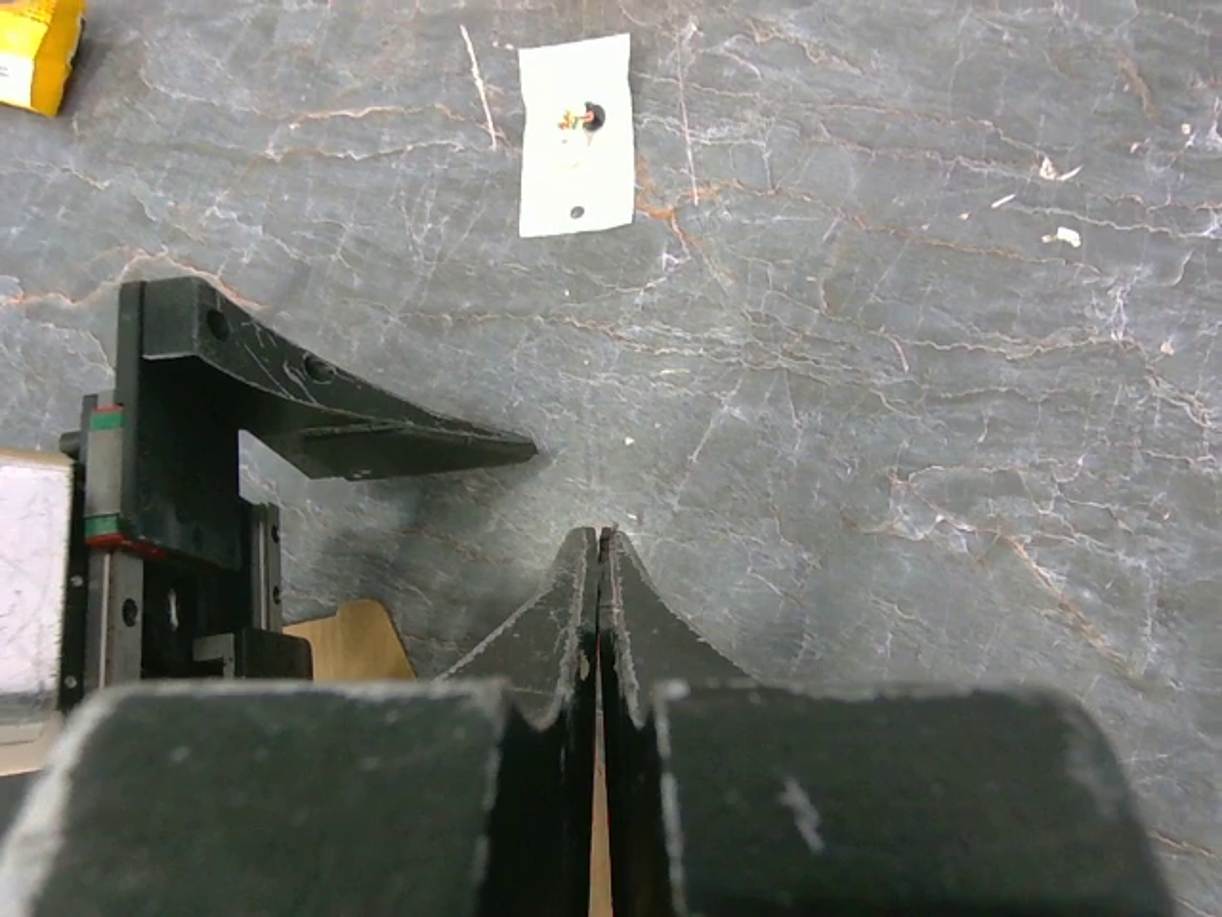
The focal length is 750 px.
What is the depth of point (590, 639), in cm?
9.4
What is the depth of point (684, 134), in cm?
28.2
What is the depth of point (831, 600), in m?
0.226
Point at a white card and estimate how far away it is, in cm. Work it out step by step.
Pixel: (579, 172)
Endpoints: (526, 135), (632, 135)
Apparent size = 632 − 526 = 106 px
True size ≈ 4.3 cm
Depth = focal length × true size ÷ apparent size = 750 × 4.3 ÷ 106 = 30.4 cm
